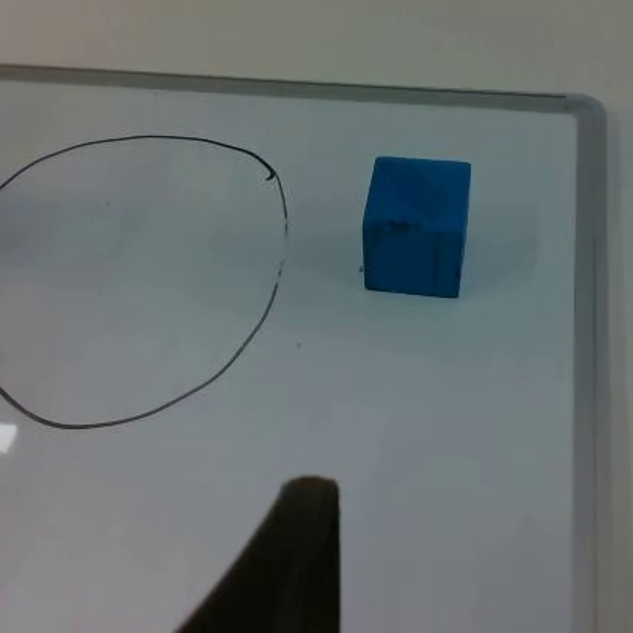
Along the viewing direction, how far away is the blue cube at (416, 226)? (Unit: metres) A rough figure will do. 0.44 metres
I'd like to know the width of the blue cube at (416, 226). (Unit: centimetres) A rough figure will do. 5 centimetres
